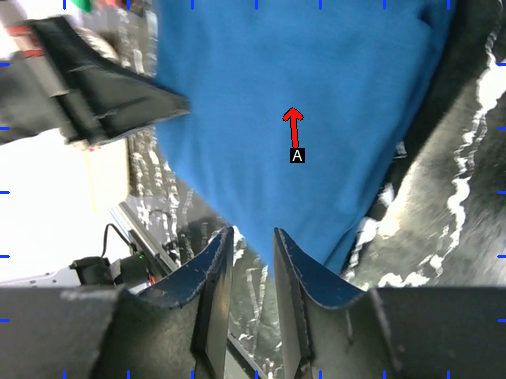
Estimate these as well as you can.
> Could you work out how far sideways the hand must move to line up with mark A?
right by 2.6 cm
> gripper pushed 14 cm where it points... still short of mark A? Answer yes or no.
no
